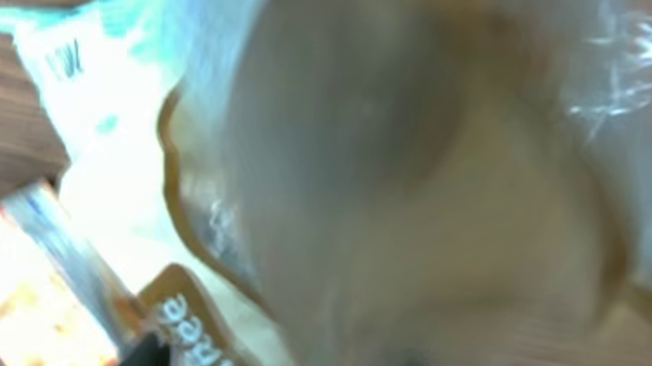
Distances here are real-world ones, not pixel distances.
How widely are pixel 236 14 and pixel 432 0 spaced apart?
2.45 inches

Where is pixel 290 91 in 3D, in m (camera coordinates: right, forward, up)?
(-0.012, 0.188, 0.031)

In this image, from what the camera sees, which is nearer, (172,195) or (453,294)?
(172,195)

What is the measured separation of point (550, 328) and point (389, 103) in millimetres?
106

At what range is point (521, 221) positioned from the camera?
0.20m

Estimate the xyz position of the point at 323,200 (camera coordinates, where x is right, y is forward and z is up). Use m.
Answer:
(-0.001, 0.202, -0.006)

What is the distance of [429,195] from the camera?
20.2cm

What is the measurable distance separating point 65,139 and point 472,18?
139 mm

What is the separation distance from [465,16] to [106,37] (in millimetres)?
113

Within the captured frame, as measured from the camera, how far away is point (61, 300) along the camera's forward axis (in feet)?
0.66

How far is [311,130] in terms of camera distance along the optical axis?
19.2cm

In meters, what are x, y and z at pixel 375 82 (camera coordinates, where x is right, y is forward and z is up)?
(0.016, 0.186, 0.033)

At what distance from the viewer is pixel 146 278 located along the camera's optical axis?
8.42 inches

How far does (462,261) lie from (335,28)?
9.7 cm

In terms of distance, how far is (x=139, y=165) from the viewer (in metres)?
0.19

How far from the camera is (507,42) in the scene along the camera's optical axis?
0.585ft

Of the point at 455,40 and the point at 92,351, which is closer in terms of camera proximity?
the point at 455,40

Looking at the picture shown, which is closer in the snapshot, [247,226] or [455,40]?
[455,40]

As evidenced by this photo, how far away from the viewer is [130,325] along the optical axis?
0.707 ft

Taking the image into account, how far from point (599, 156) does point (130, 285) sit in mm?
174

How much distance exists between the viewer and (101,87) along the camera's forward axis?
177mm
